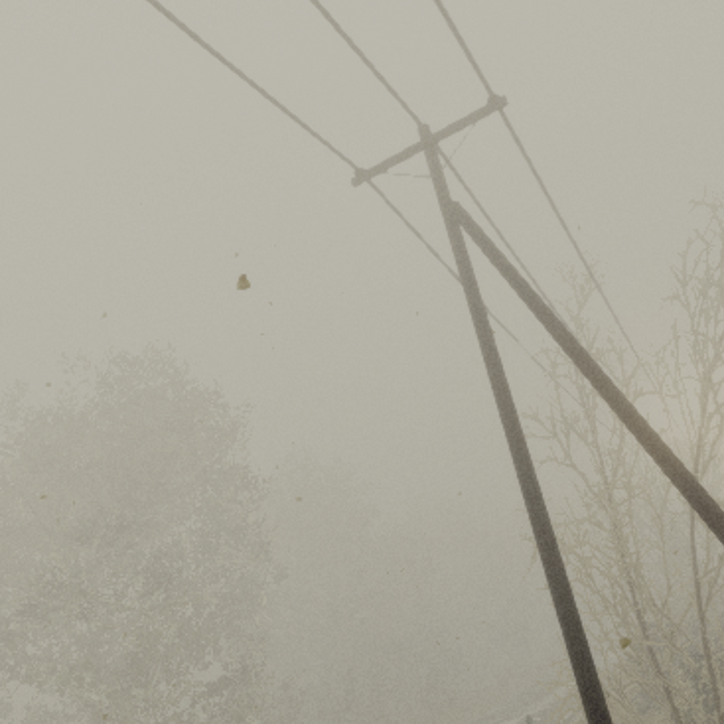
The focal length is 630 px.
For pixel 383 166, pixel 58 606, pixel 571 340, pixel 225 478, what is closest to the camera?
pixel 571 340

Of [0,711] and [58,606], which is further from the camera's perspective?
[0,711]

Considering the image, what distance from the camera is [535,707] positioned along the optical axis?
33255mm

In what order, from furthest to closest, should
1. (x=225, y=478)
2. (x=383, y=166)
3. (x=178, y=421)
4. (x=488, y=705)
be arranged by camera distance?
(x=488, y=705) > (x=225, y=478) > (x=178, y=421) > (x=383, y=166)

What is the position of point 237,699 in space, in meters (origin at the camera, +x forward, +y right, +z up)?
(25.60, -4.65, -12.88)

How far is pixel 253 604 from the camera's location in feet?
97.5

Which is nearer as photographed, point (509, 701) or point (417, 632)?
point (509, 701)

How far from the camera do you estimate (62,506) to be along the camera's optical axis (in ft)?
85.4

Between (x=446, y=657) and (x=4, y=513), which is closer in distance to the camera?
(x=4, y=513)

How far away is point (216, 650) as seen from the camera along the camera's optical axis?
27692mm

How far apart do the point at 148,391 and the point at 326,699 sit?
77.6ft

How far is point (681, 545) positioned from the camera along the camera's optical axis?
27132 millimetres
